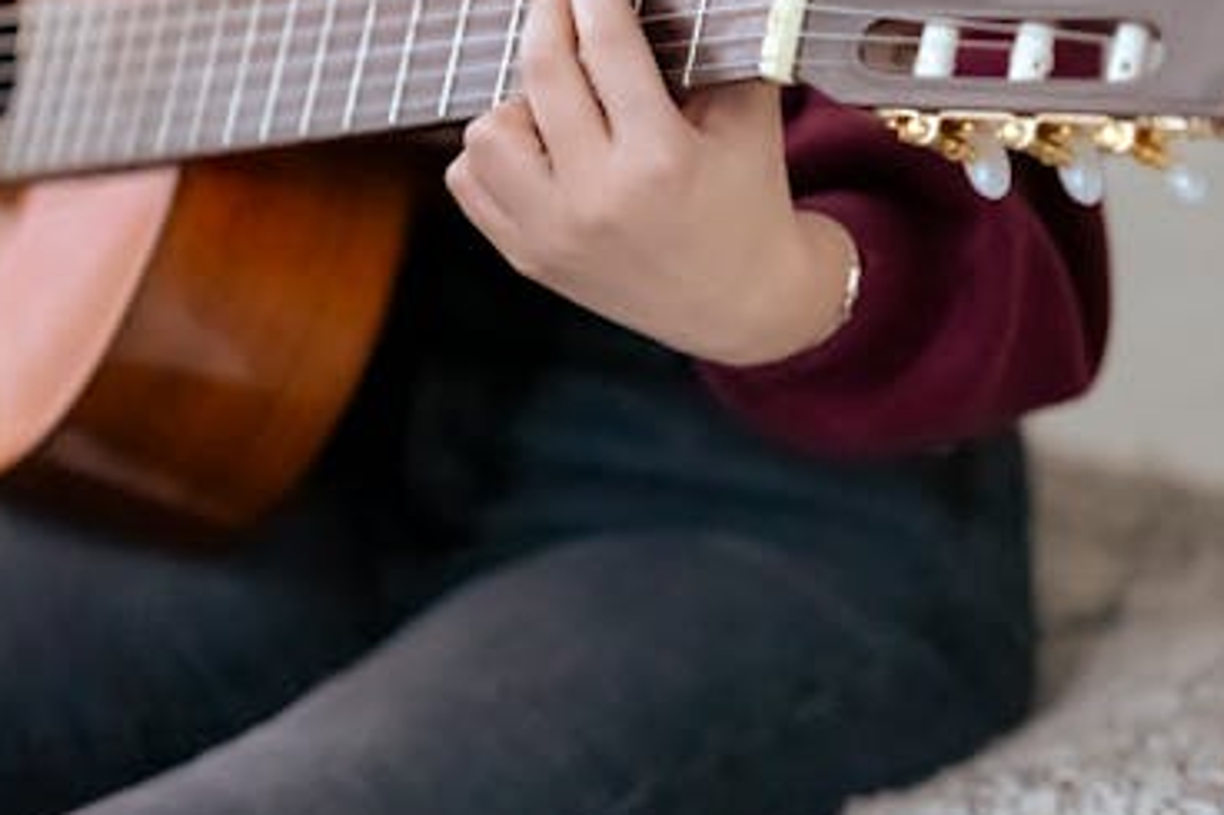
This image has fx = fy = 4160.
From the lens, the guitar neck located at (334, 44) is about 140 cm away.
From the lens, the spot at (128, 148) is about 150 cm away.
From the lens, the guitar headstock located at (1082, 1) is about 114 cm away.
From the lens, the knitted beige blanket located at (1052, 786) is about 144 cm away.
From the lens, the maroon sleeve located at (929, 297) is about 137 cm away.
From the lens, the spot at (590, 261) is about 127 cm away.
